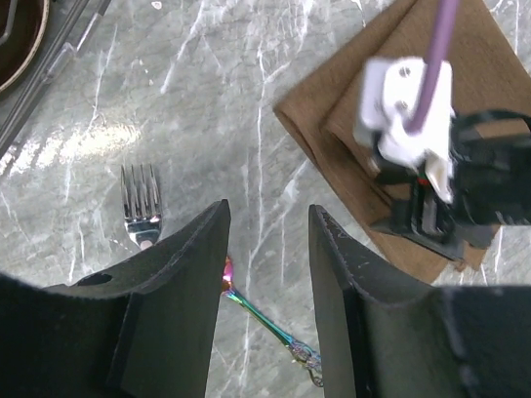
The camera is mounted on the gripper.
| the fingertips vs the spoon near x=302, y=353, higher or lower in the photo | higher |
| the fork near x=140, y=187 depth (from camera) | 284 mm |
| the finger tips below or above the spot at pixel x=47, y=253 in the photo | above |
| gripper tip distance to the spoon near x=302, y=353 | 236 mm |
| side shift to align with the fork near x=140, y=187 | 101 mm left |
